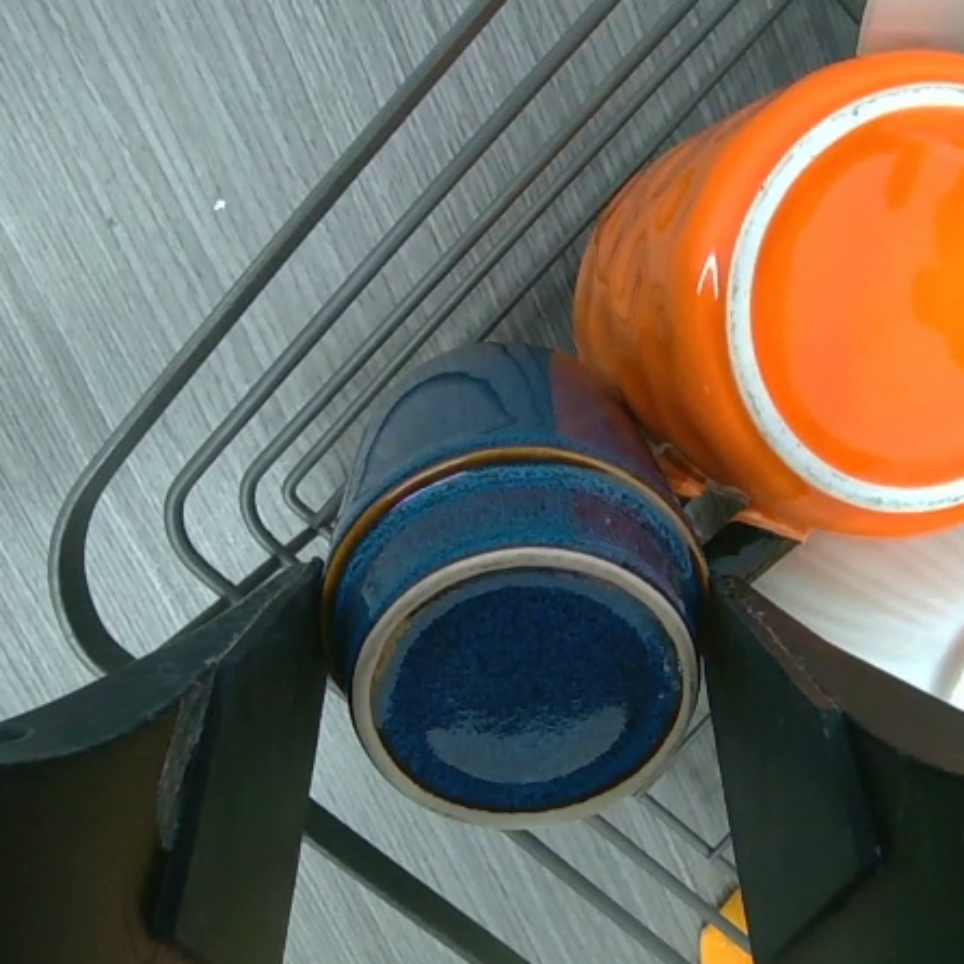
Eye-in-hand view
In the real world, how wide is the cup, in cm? 5.8 cm
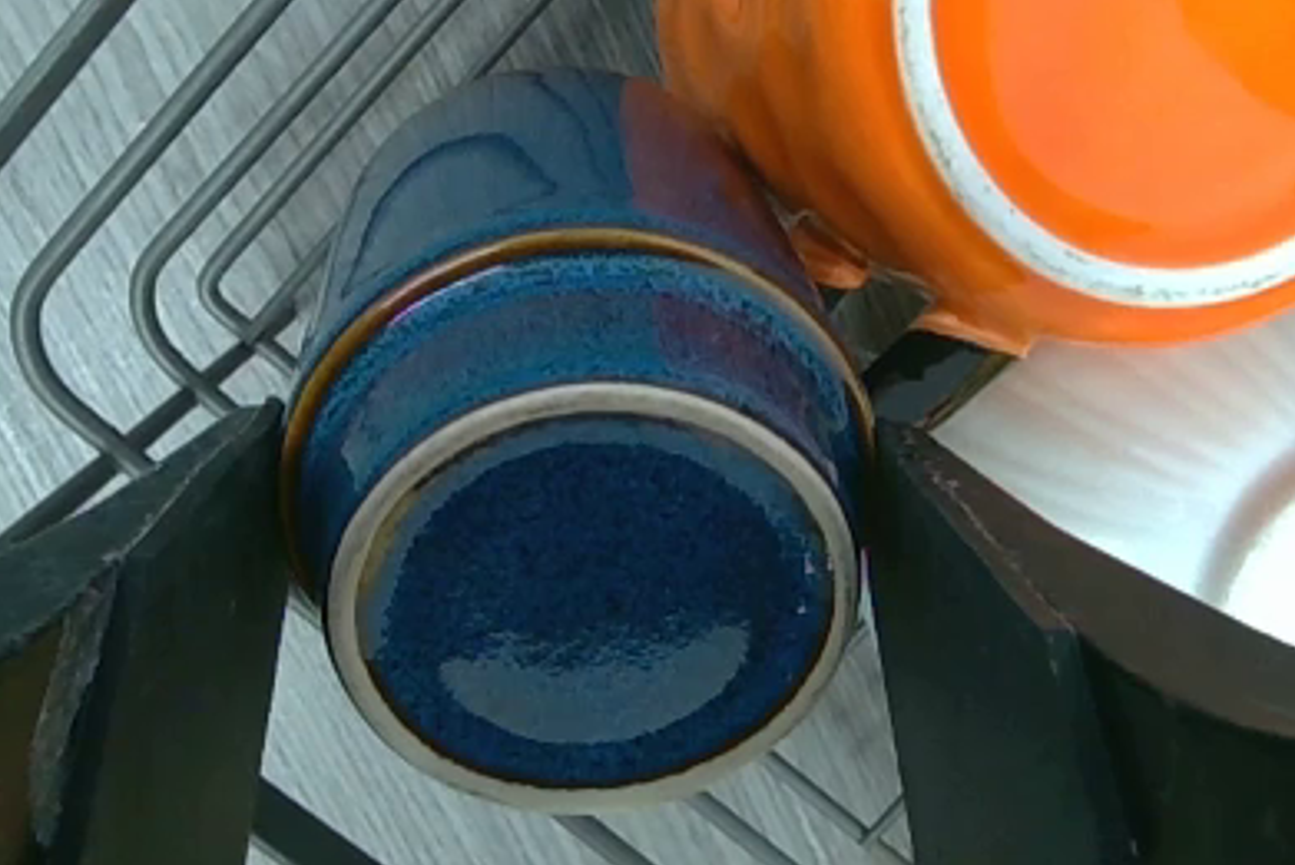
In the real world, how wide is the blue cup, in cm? 5.9 cm
